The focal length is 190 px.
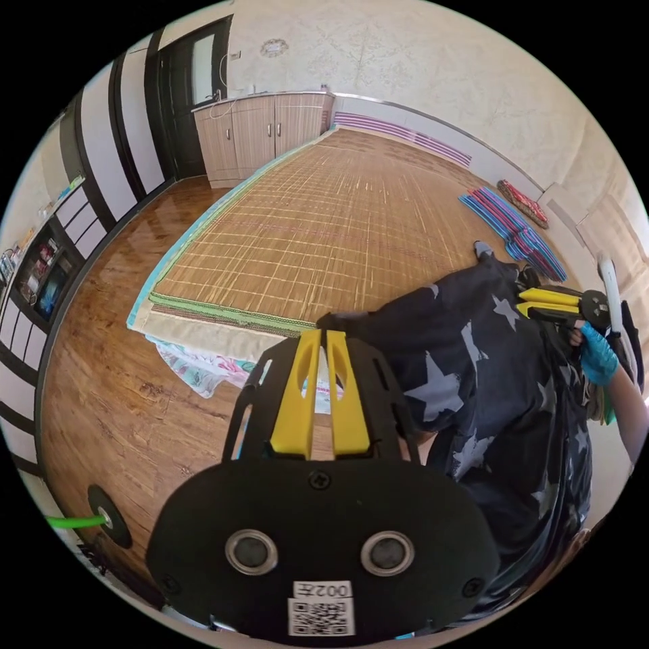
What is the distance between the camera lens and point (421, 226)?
53.4 centimetres

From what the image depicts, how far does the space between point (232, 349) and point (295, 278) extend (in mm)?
177

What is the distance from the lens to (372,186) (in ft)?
2.128

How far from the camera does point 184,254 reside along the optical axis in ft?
1.236

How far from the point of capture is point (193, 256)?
37.6cm

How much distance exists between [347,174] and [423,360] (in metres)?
0.879

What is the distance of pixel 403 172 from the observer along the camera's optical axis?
0.870m

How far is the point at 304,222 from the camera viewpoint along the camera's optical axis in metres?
0.464

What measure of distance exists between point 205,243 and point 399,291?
1.591 feet

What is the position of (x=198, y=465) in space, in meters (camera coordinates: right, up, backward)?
(-0.750, -0.786, -0.792)

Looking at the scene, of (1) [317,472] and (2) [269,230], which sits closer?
(1) [317,472]

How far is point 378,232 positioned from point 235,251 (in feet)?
1.233

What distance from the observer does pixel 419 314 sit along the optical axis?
1.053 ft

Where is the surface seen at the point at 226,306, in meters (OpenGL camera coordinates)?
(-0.183, 0.045, -0.321)

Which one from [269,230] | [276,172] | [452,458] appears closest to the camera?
[452,458]

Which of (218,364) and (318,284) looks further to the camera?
(318,284)

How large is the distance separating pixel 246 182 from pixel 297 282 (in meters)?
0.598

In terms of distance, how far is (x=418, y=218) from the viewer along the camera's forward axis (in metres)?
0.564

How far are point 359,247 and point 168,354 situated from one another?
0.540 m

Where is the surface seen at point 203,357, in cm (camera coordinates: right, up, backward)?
(-21.9, -4.8, -29.6)

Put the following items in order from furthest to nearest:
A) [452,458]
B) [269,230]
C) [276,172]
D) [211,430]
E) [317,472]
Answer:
[211,430], [276,172], [269,230], [452,458], [317,472]

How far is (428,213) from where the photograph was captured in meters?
0.605

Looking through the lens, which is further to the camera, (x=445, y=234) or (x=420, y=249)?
(x=445, y=234)
